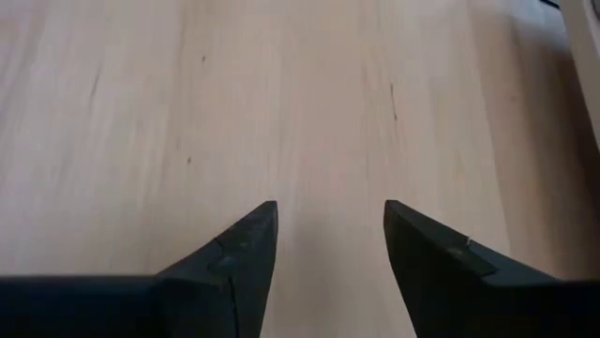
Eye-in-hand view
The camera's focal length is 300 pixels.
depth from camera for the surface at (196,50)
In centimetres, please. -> I'd estimate 14 cm.
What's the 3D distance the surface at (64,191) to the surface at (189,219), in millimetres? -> I get 43 mm.
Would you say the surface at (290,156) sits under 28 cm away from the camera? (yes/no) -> yes
